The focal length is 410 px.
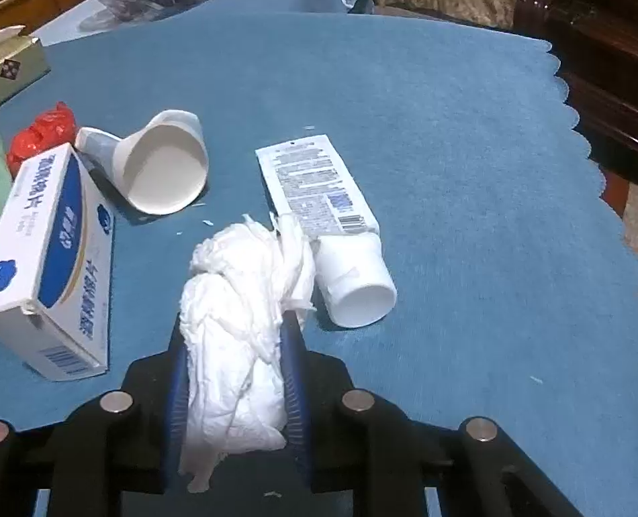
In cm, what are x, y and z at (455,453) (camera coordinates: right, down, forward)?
(2.8, 3.8, 7.1)

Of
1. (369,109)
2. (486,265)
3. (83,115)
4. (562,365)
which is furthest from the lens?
(83,115)

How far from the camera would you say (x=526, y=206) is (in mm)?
208

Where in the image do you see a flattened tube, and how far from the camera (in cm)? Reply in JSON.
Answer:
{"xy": [323, 204], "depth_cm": 20.2}

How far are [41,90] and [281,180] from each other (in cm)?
35.4

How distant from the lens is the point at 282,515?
0.120 m

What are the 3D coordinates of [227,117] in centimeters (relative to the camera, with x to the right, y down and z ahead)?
(-6.3, -10.0, 27.5)

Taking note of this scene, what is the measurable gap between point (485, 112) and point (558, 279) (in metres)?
0.143

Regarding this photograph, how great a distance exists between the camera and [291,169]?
22.4cm

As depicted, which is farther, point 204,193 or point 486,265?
point 204,193

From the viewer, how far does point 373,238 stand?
171mm

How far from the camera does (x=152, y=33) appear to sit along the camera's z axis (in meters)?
0.403

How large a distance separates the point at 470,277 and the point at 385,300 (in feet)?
0.162

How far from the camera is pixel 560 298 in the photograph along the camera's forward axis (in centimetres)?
17.0

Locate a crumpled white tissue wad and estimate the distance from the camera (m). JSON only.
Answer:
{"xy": [242, 318], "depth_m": 0.111}

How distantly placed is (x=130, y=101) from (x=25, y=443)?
0.320 m

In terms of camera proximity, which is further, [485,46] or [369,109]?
[485,46]

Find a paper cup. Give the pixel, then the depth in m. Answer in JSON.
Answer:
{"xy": [162, 163], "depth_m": 0.194}

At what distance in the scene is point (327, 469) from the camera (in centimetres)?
6.7

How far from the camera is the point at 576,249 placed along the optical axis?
188mm
